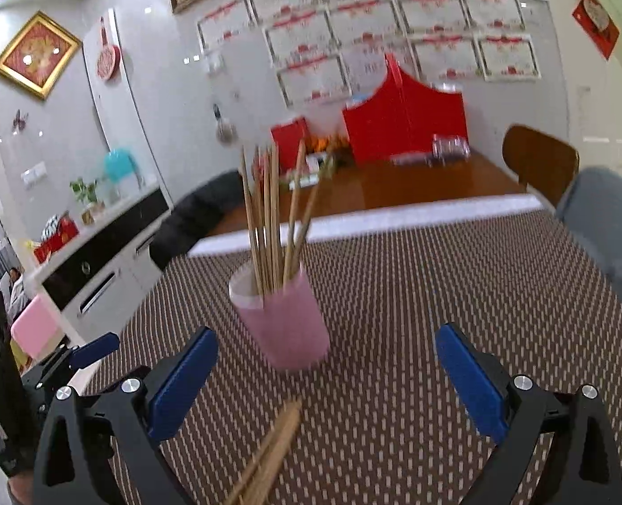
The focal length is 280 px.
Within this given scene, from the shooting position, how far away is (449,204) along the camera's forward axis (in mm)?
491

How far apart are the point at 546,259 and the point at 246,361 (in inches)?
17.28

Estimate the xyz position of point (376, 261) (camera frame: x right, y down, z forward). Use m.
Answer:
(0.102, 0.014, 0.420)

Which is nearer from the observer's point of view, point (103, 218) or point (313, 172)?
point (313, 172)

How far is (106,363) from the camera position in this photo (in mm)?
378

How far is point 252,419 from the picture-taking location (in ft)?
0.83

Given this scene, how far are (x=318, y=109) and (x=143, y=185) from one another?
1.08 meters

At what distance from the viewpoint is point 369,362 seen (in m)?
0.28

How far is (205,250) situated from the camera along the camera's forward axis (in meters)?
0.65

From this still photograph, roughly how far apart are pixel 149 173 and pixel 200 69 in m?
0.66

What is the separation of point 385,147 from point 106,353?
91.1 cm

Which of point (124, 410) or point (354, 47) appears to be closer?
point (124, 410)

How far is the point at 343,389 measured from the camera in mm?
257

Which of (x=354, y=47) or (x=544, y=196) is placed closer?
(x=544, y=196)

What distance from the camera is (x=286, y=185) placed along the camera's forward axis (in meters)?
0.90

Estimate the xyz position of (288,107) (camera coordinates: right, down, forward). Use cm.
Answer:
(-10.0, -59.9, 102.6)

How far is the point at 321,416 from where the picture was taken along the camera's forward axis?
0.776 feet

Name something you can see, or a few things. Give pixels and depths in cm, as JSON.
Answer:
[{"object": "wooden table", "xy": [407, 184], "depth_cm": 65.0}]
